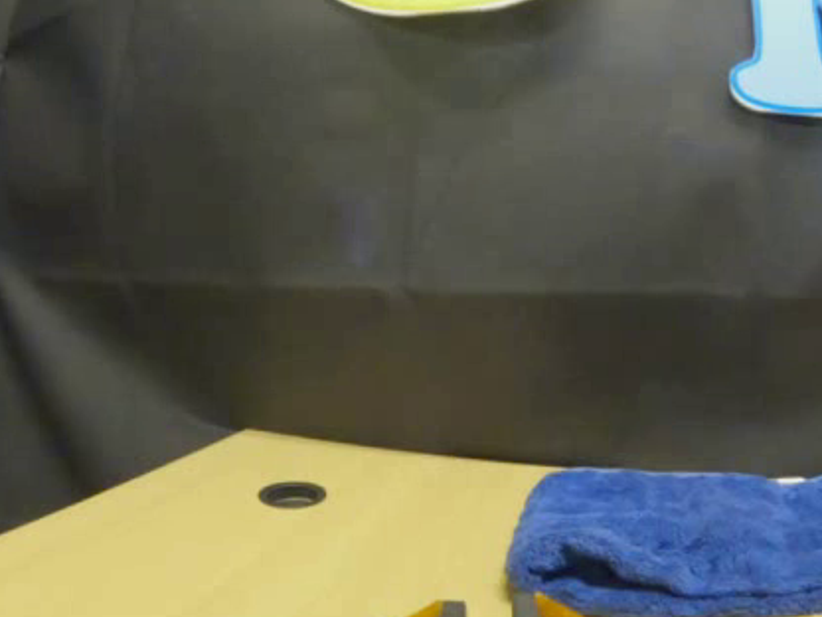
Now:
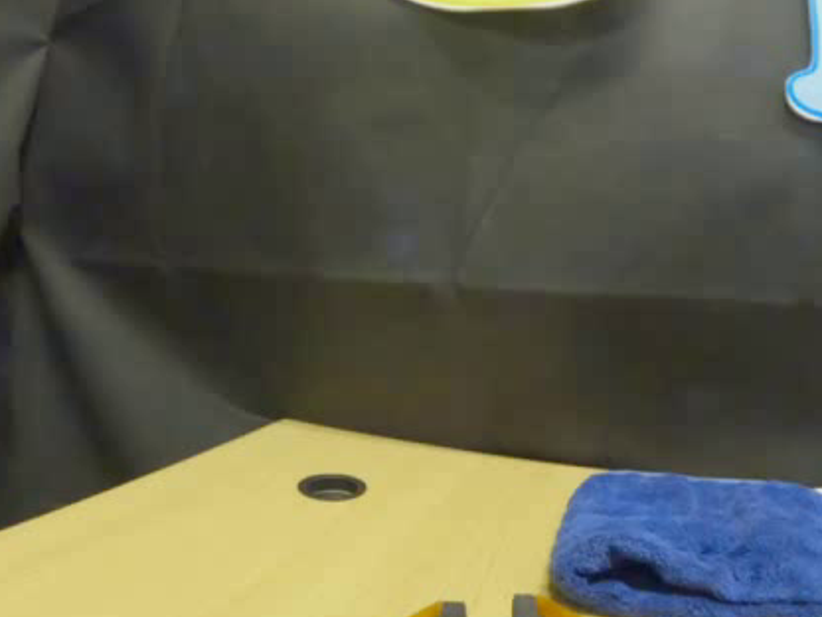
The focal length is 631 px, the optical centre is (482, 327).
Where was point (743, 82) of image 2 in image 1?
[688, 75]
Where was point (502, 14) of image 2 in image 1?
[443, 18]
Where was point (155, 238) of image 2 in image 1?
[111, 253]
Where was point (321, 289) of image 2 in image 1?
[275, 298]
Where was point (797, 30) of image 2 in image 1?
[740, 22]
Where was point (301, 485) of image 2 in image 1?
[262, 494]
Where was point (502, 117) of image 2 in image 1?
[447, 121]
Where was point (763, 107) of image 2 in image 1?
[708, 100]
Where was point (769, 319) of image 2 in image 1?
[721, 311]
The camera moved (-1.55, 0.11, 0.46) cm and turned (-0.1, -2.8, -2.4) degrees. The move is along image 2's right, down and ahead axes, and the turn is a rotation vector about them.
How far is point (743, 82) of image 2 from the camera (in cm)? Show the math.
Match in image 1: (688, 75)
Lens distortion: too large to triangulate
Estimated depth ~ 51.5 cm
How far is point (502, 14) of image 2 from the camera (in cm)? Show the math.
Match in image 1: (443, 18)
Lens distortion: too large to triangulate
Estimated depth ~ 55.5 cm
